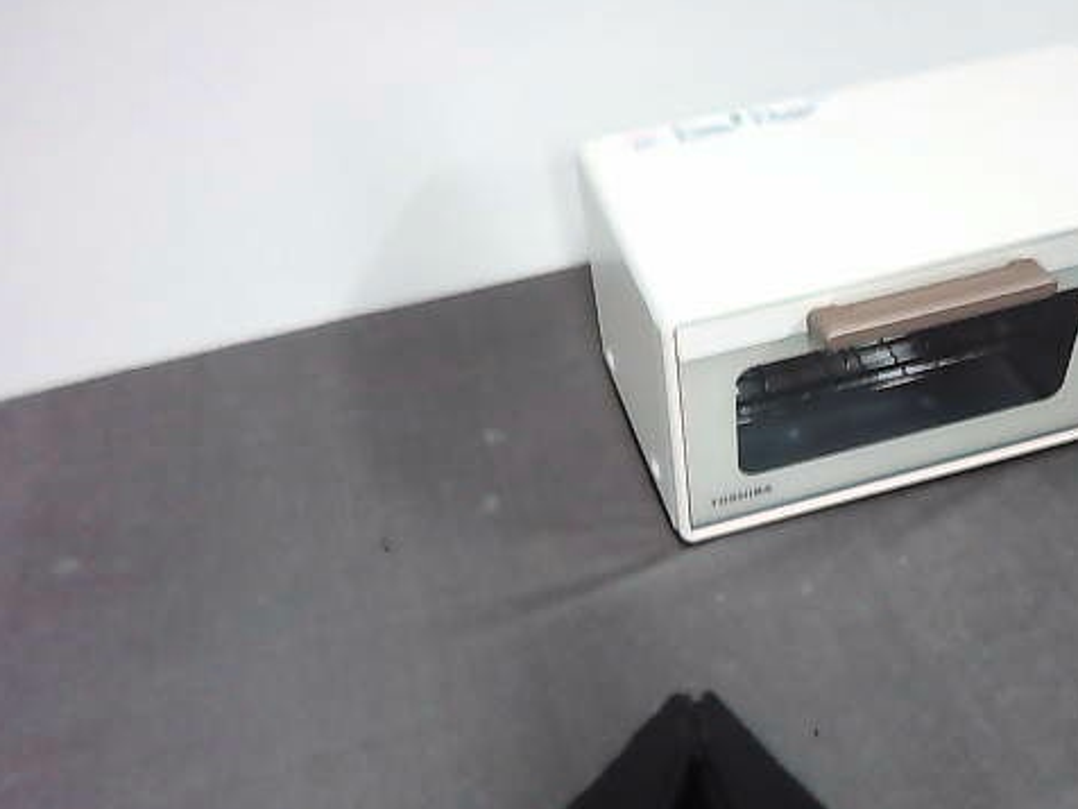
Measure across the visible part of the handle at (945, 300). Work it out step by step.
Actual span ≈ 13.4 cm
Endpoints: (811, 333), (1049, 276)
Span in pixels = √((1049 − 811)² + (333 − 276)²) = 245 px
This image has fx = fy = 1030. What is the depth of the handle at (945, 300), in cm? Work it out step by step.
Depth = focal length × actual span ÷ span in pixels = 1030 × 13.4 ÷ 245 = 56.3 cm
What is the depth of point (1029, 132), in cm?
62.9
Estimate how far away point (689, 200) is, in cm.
60.1
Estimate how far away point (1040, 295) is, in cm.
55.8
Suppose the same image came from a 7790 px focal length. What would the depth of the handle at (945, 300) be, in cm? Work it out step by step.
Depth = focal length × actual span ÷ span in pixels = 7790 × 13.4 ÷ 245 = 426.1 cm
